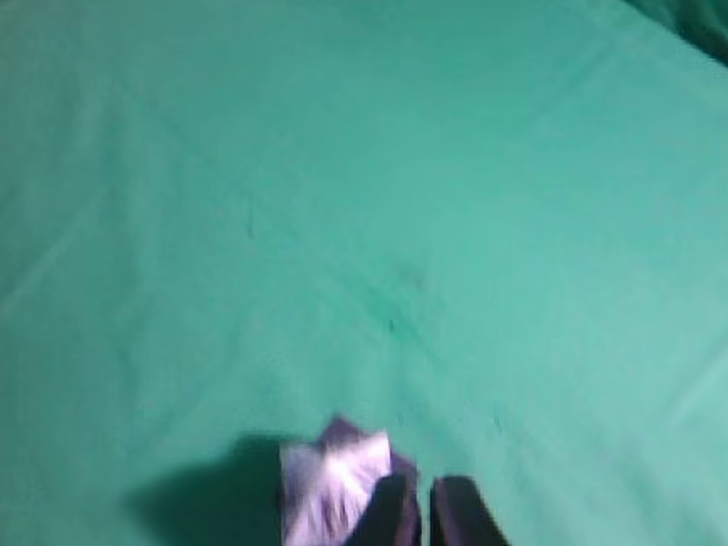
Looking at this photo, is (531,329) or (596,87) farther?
(596,87)

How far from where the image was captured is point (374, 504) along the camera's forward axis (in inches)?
4.10

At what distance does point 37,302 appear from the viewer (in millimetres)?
605

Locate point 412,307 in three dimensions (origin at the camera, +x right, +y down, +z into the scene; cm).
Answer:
(3.4, 2.4, 58.1)

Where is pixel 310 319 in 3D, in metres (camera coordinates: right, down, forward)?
(-0.038, 0.033, 0.582)

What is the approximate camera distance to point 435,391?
54.8cm

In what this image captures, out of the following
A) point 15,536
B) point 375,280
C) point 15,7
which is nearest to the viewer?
point 15,536

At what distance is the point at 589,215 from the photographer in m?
0.607

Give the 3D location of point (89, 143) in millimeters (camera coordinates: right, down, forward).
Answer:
(-217, -103, 677)

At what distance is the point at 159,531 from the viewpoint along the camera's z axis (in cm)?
51.5

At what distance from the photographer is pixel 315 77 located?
2.285 ft

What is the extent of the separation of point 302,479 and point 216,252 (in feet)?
0.762

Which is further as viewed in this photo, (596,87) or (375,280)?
(596,87)

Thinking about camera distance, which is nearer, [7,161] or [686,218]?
[686,218]

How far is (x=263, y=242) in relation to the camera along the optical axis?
24.33 inches

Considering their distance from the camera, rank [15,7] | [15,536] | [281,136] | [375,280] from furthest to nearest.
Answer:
[15,7], [281,136], [375,280], [15,536]

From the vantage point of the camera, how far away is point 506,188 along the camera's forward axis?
2.054 ft

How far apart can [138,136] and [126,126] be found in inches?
0.62

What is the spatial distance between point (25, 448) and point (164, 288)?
0.137 metres

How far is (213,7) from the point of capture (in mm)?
746

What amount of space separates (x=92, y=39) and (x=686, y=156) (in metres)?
0.507

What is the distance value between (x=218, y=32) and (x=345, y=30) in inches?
4.33

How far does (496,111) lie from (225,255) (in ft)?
0.807
